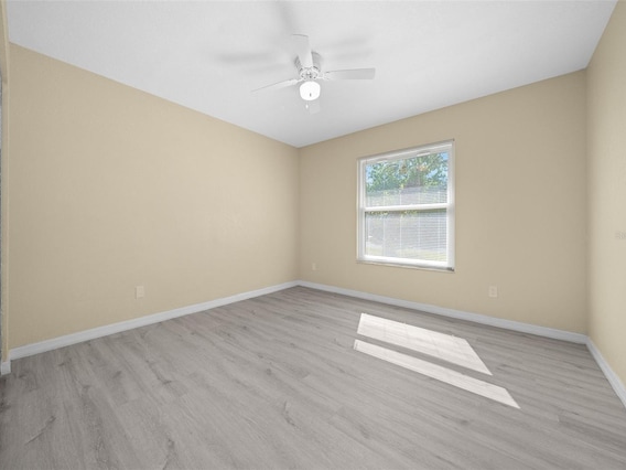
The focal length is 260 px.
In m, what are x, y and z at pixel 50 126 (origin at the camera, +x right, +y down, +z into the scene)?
(-2.34, -0.96, 2.20)

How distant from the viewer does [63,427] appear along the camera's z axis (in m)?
1.36

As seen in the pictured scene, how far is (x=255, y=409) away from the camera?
5.12 ft

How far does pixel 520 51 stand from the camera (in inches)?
91.0

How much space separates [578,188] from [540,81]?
3.77 feet

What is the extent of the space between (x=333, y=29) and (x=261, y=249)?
3044 mm

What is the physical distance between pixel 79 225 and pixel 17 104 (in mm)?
1068

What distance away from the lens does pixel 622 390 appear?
1754 millimetres

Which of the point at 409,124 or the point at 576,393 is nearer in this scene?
the point at 576,393

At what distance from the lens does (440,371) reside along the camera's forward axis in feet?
6.67

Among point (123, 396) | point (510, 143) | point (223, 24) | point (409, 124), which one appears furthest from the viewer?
point (409, 124)

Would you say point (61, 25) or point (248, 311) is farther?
point (248, 311)

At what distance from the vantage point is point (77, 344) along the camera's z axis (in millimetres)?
2290

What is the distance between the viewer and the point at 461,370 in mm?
2059

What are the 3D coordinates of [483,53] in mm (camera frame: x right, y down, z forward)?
(1471, -1577, 2335)

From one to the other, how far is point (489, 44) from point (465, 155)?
119 cm

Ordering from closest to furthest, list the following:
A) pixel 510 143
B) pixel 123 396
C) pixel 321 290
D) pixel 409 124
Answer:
pixel 123 396, pixel 510 143, pixel 409 124, pixel 321 290

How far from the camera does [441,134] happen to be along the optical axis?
3.34m

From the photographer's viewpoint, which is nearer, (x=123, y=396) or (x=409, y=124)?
(x=123, y=396)

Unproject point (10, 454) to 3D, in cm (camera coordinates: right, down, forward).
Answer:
(-147, 106, 119)

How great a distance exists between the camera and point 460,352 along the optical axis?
2351 millimetres

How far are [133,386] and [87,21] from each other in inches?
105

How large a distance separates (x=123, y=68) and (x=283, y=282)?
354cm
